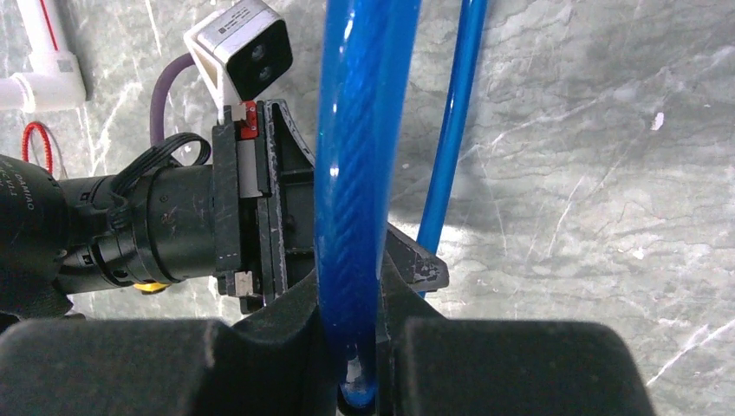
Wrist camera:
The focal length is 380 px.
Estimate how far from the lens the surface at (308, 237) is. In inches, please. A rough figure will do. 7 inches
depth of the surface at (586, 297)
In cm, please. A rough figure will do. 21 centimetres
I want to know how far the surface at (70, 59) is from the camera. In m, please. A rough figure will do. 0.34 metres
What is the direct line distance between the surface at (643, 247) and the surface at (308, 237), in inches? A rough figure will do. 7 inches
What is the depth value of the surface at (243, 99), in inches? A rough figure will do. 8 inches
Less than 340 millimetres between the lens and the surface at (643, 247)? yes
